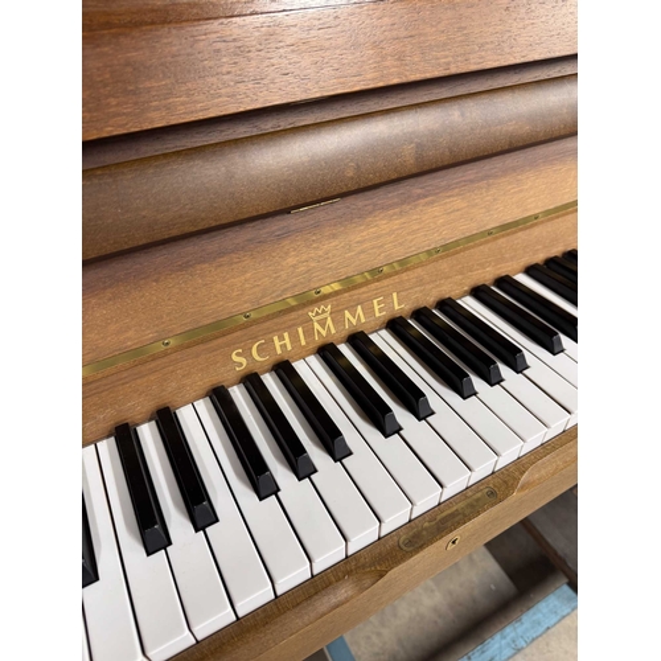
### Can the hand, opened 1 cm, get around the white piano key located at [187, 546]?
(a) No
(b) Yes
(a) No

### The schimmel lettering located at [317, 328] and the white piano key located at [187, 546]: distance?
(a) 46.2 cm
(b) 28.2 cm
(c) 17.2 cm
(c) 17.2 cm

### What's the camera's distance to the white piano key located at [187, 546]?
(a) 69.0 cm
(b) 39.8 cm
(b) 39.8 cm

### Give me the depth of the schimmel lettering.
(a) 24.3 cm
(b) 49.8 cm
(b) 49.8 cm

